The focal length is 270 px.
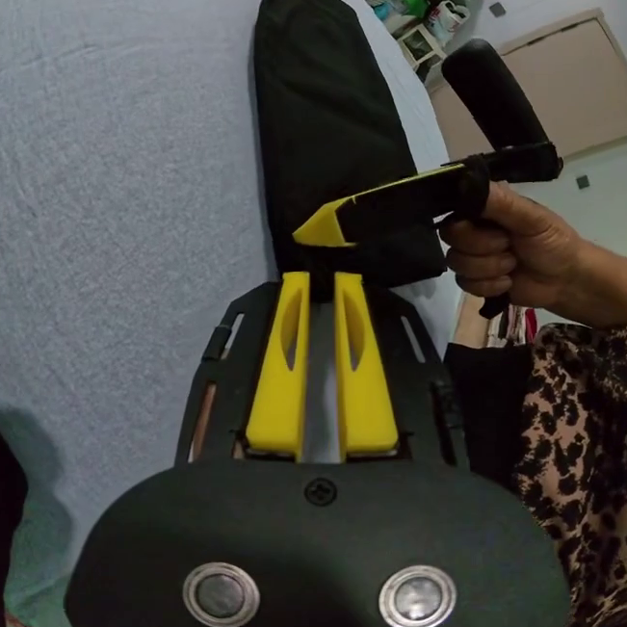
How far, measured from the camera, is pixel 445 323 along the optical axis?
389 mm

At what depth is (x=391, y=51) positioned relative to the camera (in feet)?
1.461

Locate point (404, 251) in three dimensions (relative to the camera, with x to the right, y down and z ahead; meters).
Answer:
(0.106, -0.070, 0.298)

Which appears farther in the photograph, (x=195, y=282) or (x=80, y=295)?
(x=195, y=282)

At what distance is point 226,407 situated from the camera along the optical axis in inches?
2.84

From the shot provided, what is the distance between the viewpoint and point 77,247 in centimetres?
11.6

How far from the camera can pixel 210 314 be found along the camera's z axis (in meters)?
0.167

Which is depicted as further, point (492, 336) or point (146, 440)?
point (492, 336)

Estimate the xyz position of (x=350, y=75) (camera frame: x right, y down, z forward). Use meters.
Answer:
(0.051, -0.332, 0.288)

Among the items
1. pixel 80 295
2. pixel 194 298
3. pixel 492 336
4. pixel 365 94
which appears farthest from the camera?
pixel 492 336

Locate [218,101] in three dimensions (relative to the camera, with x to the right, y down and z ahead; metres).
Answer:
(-0.082, -0.174, 0.176)

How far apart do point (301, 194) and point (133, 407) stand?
202 millimetres

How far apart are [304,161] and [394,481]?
245mm

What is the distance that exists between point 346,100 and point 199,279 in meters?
0.291

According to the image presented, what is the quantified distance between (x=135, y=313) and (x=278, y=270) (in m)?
0.106

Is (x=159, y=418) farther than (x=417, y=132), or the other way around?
(x=417, y=132)

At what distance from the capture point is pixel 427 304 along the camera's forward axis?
1.153 ft

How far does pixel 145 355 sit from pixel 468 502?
6.28 inches

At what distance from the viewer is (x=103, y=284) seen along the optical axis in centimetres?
12.6

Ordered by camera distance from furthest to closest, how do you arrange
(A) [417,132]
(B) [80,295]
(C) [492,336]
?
(C) [492,336] > (A) [417,132] > (B) [80,295]

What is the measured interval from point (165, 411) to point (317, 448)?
0.123m

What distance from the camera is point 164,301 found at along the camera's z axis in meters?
0.148

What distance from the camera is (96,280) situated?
123 millimetres
